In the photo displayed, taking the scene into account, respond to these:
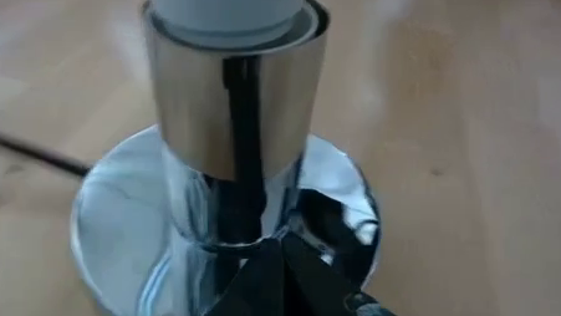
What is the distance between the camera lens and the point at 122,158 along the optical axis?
14.2cm

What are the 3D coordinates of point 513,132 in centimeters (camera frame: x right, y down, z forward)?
(10.6, -1.1, 19.5)

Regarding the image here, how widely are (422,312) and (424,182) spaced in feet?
0.19

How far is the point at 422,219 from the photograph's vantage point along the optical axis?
148 mm

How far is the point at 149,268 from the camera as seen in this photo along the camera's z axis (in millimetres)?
111

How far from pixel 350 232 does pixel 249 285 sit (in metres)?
0.06

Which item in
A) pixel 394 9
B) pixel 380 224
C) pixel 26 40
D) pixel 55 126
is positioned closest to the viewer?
pixel 380 224

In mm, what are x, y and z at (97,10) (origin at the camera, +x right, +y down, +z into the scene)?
(-112, -90, 244)

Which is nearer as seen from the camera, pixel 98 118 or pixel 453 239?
pixel 453 239

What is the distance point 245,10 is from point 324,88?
13.5 centimetres

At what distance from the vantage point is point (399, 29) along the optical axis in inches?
10.46

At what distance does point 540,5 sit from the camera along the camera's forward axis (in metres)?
0.32

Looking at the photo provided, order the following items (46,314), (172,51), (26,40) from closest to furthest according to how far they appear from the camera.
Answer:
(172,51) → (46,314) → (26,40)

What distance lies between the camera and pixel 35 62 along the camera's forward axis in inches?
7.64

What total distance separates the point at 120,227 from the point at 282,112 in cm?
6.8

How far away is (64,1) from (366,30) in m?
0.19

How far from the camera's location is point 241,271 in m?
0.08

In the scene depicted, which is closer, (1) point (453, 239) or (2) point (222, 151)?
(2) point (222, 151)

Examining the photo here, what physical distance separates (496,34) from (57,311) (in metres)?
0.29

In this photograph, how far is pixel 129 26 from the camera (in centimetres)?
23.2

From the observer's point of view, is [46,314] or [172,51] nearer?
[172,51]

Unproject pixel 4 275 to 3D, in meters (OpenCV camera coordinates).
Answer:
(-0.083, 0.035, 0.111)

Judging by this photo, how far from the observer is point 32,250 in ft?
0.39
